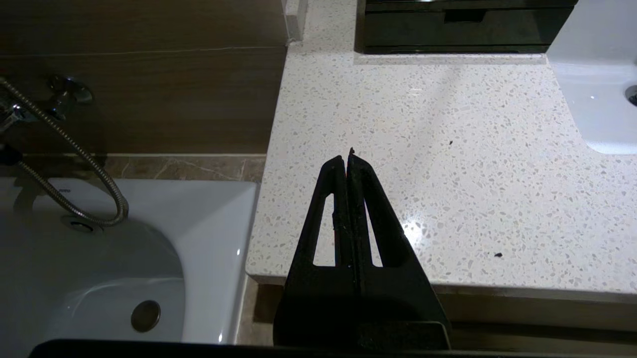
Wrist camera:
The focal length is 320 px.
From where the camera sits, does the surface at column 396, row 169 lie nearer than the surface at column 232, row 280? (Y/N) Y
